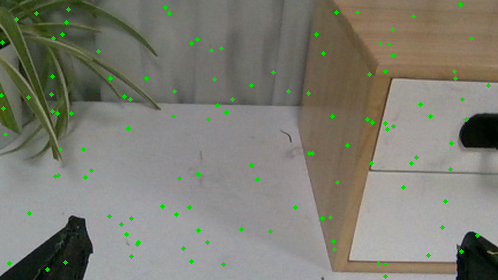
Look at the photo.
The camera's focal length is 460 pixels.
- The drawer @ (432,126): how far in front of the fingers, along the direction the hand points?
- The fingertips would come level with the drawer @ (432,126) after a forward move of 22.0 centimeters.
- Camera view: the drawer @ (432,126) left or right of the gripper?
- For alignment with the drawer @ (432,126), the direction of travel is right.
